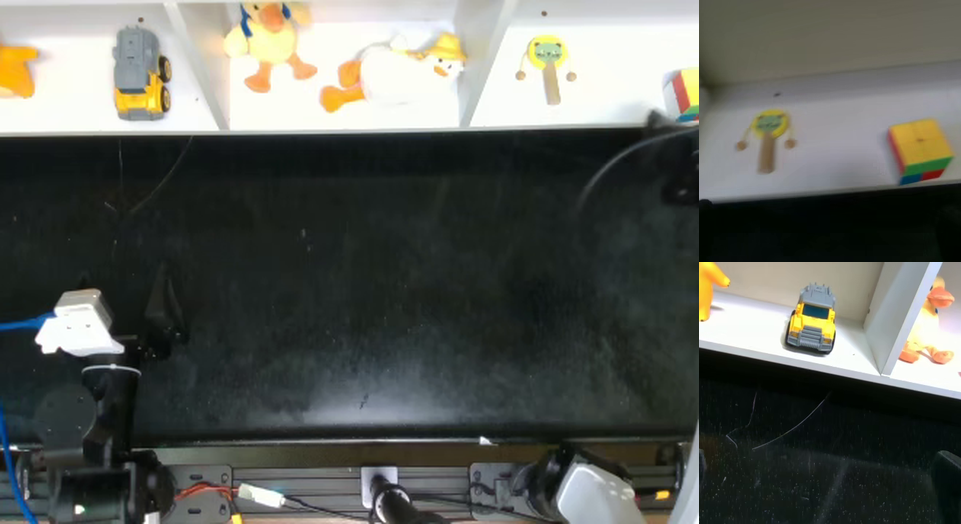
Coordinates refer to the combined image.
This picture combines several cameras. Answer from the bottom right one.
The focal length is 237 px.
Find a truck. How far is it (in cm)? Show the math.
Pixel: (810, 318)
Edges: (808, 347), (822, 285)
Apparent size = sqrt((822 - 808)**2 + (347 - 285)**2) = 64 px
Actual size ~ 8.2 cm
Distance = focal length * actual size / apparent size = 237 * 8.2 / 64 = 30.4 cm
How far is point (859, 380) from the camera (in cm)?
35.5
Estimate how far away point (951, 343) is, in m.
0.41
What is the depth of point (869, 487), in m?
0.28
